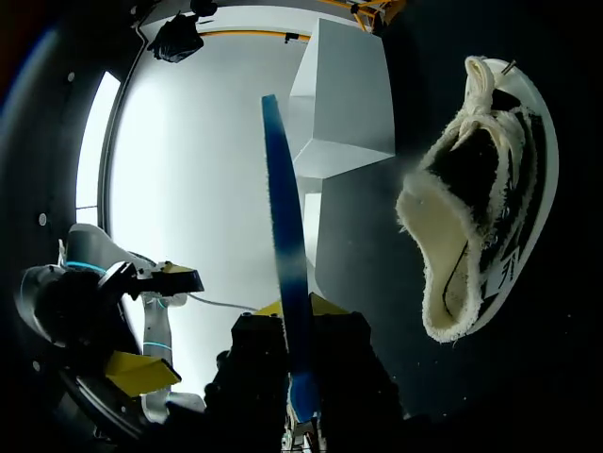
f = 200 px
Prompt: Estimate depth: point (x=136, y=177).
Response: 121.0 centimeters

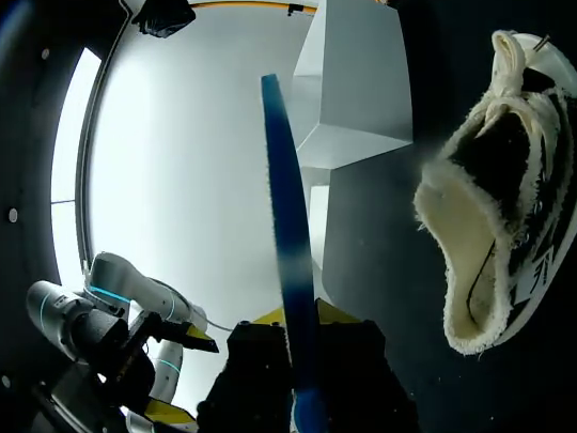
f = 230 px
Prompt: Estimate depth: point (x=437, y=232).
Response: 13.1 centimeters

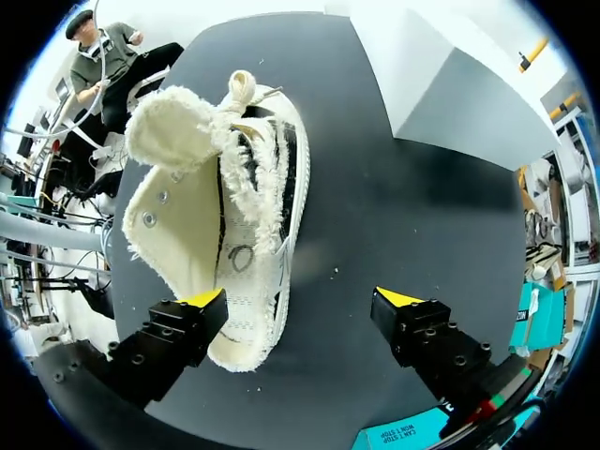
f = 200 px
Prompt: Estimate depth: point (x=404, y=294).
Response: 17.3 centimeters

